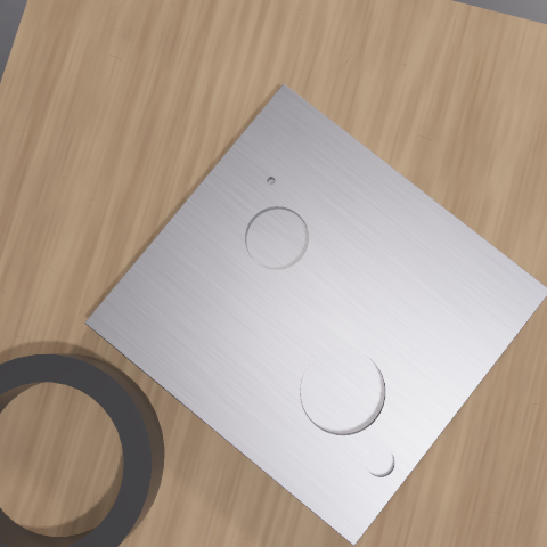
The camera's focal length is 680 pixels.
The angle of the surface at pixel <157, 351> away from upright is 90°.
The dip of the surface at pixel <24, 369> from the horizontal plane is 0°.
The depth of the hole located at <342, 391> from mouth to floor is 0.3 in.
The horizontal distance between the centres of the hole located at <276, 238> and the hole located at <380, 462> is 4.6 in.
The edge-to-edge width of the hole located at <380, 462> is 0.5 in.
